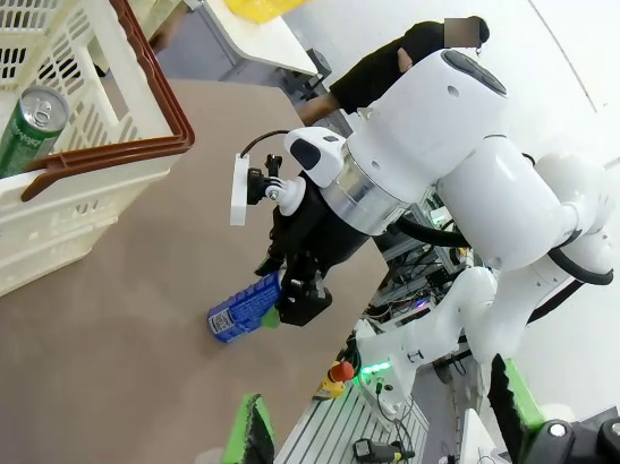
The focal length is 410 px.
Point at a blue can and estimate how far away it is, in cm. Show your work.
Pixel: (239, 315)
Edge pixels: (238, 293), (259, 327)
Span in the image = sqrt((259 - 238)^2 + (327 - 293)^2) = 40 px
Actual span ≈ 4.9 cm
Distance = focal length * actual span / span in the image = 410 * 4.9 / 40 = 50.2 cm
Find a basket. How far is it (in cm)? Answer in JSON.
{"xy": [50, 211], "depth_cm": 21.7}
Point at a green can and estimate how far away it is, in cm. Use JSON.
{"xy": [40, 114], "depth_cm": 24.5}
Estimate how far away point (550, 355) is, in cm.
365.6
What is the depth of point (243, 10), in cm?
100.4
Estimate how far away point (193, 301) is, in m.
0.502
